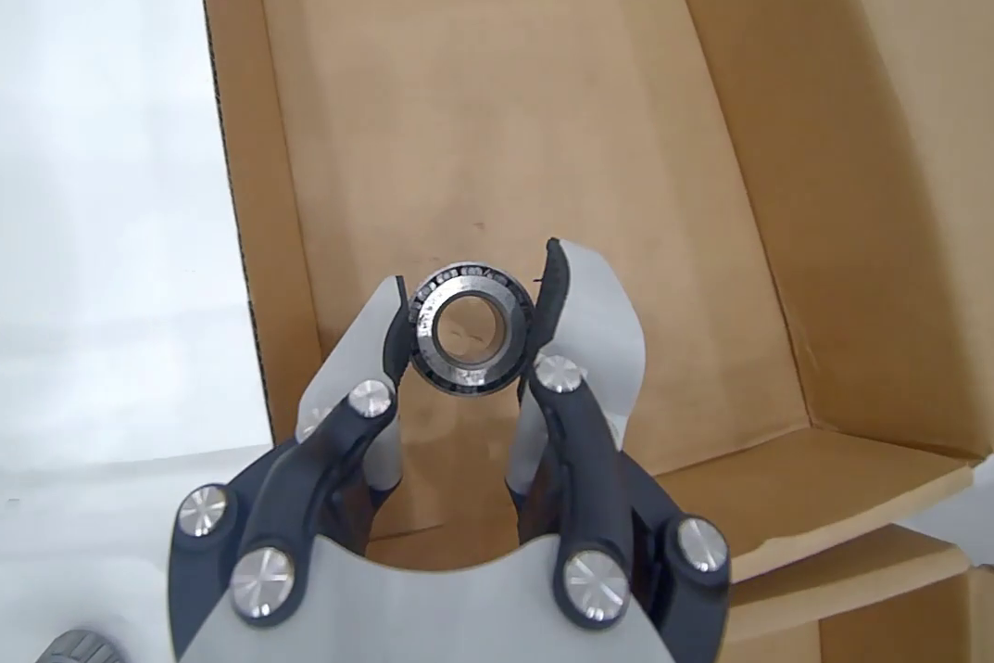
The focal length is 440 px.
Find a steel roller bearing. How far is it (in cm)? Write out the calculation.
Pixel: (461, 363)
Edges: (471, 262), (471, 395)
Size in the image = 395 - 262 = 133 px
True size ≈ 3.5 cm
Distance from the camera = focal length × true size / size in the image = 440 × 3.5 / 133 = 11.6 cm
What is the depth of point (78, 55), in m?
0.20
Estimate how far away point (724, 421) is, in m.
0.17
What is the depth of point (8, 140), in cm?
19.3
